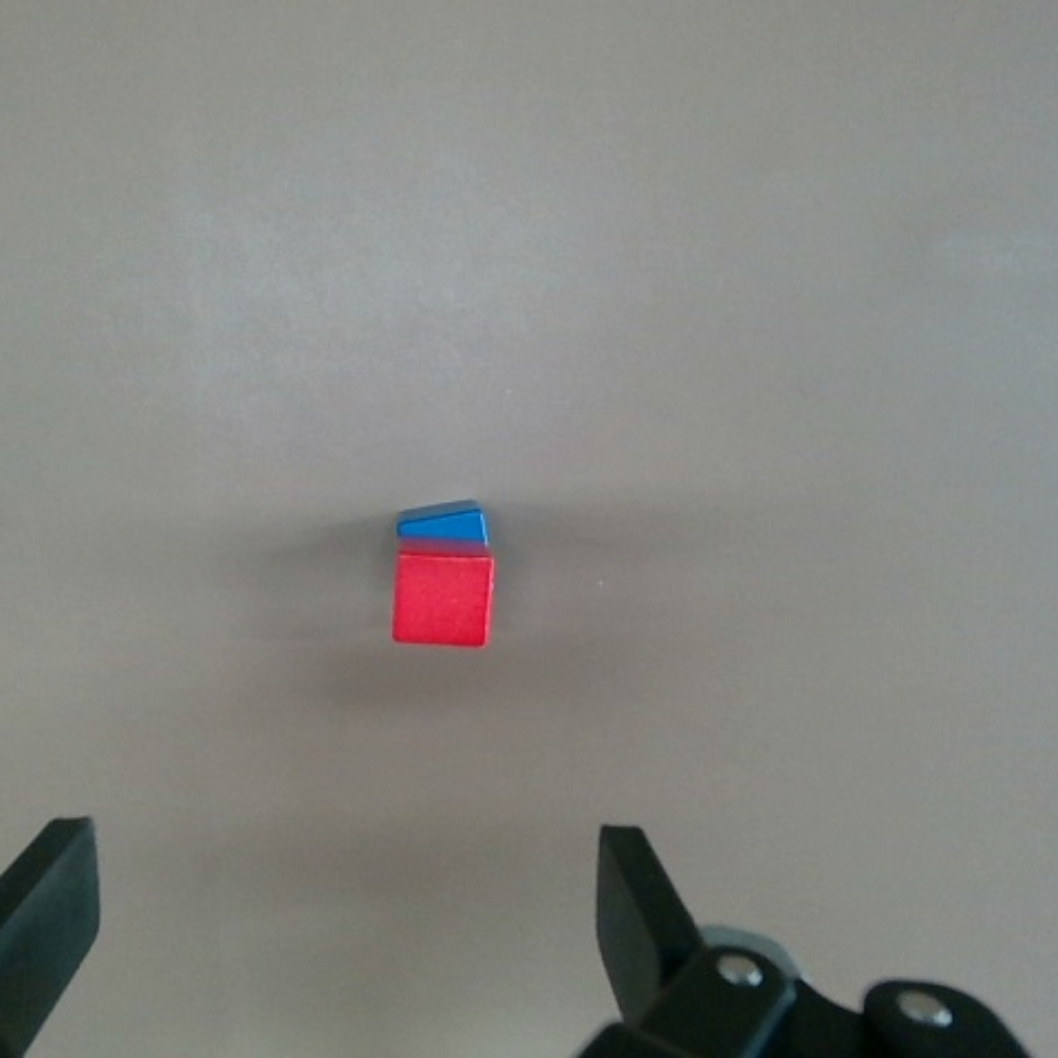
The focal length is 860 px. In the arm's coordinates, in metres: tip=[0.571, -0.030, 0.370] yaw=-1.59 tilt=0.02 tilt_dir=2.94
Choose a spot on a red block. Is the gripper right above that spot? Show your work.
Red block: pixel (441, 574)
Where the gripper would land: (390, 545)
Gap right in the image ≈ 0.028 m
Gap up in the image ≈ 0.000 m
Image right, in the arm's axes = (cos(yaw), sin(yaw)) = (cos(-1.59), sin(-1.59)) = (-0.019, -1.000)
Image up, in the arm's axes = (-sin(yaw), cos(yaw)) = (1.000, -0.019)
Move = gap right × image right + gap up × image up = 0.028 × (-0.019, -1.000) + 0.000 × (1.000, -0.019) = (-0.001, -0.028) m
Target = tip + move = (0.571, -0.030) + (-0.001, -0.028) = (0.570, -0.058) m
Length of the move = √((-0.001)² + (-0.028)²) = 0.028 m
Lined up (within 0.02 m)? 0.028 ≥ 0.02, so no
